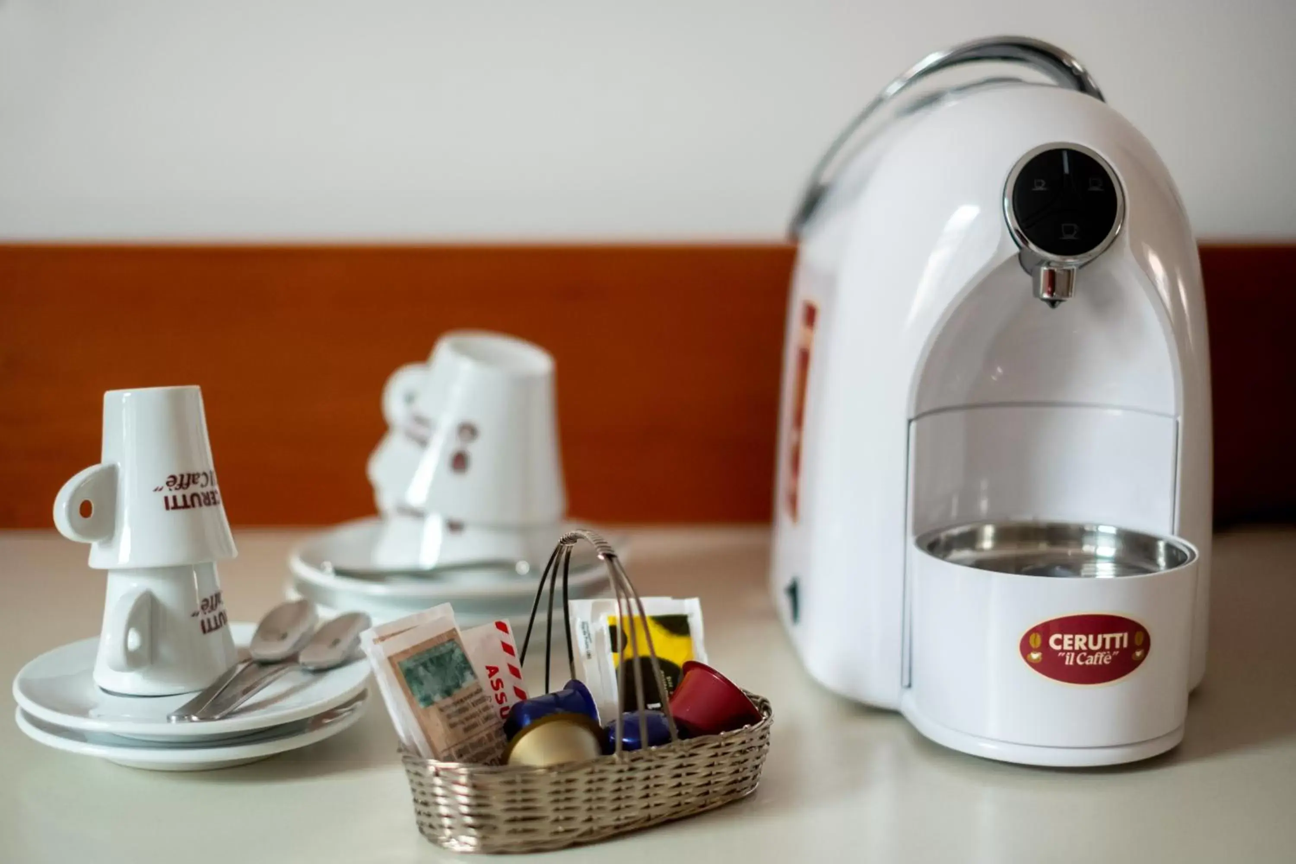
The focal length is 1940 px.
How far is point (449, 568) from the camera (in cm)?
86.7
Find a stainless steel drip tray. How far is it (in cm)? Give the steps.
Position in the image: (1056, 548)
Edge pixels: (916, 543), (1194, 556)
Size in pixels = √((1194 - 916)² + (556 - 543)²) = 278 px
True size ≈ 10.8 cm
Distance = focal length · true size / size in pixels = 1940 · 10.8 / 278 = 75.4 cm
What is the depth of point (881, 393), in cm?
73.6
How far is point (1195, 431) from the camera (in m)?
0.73
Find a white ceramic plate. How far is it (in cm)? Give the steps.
Position in the image: (145, 716)
Edge pixels: (13, 696), (358, 693)
Size in pixels = √((358 - 13)² + (696 - 693)²) = 345 px
True size ≈ 12.2 cm
Distance = focal length · true size / size in pixels = 1940 · 12.2 / 345 = 68.6 cm
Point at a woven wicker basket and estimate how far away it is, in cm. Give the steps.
Position in the image: (591, 781)
Edge pixels: (417, 817), (773, 719)
Size in pixels = √((773 - 417)² + (817 - 719)²) = 369 px
True size ≈ 11.9 cm
Distance = focal length · true size / size in pixels = 1940 · 11.9 / 369 = 62.6 cm
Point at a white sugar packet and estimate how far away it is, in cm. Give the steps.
Position in the image: (437, 692)
Edge pixels: (392, 626), (484, 763)
Size in pixels = √((484 - 392)² + (763 - 626)²) = 165 px
True size ≈ 5.5 cm
Distance = focal length · true size / size in pixels = 1940 · 5.5 / 165 = 64.7 cm
